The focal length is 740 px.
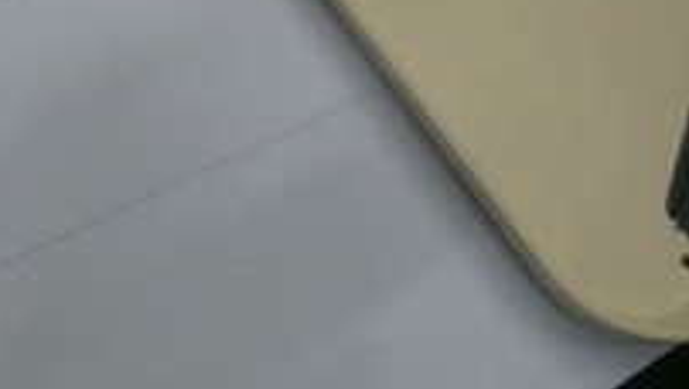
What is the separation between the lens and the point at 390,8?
246 mm

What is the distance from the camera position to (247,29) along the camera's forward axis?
23.5 cm

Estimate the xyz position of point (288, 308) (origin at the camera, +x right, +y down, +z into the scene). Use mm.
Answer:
(-16, 30, 200)

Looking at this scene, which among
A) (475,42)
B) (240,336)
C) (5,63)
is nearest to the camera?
(240,336)

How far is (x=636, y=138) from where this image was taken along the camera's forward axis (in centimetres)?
24.1

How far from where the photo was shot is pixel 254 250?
8.06 inches

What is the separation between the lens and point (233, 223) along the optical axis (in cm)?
20.7

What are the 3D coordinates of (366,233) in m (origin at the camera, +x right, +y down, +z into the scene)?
(0.006, 0.011, 0.213)

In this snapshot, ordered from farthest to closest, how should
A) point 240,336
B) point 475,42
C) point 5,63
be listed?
point 475,42
point 5,63
point 240,336

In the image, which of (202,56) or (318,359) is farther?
(202,56)

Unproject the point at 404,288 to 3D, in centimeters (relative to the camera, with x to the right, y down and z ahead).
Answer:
(1.6, 2.5, 20.8)

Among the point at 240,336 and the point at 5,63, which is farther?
the point at 5,63

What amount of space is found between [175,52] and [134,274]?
0.240ft

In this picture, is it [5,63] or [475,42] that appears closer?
[5,63]

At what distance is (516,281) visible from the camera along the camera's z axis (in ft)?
0.70

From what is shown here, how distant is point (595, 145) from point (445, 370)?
8.8cm

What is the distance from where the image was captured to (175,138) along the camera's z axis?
215mm

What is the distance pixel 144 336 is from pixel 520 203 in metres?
0.11

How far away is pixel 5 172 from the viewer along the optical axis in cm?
20.1

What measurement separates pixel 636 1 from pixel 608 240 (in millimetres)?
93

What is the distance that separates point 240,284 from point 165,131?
0.170ft

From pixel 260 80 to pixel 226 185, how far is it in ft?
0.12

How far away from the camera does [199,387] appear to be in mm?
188
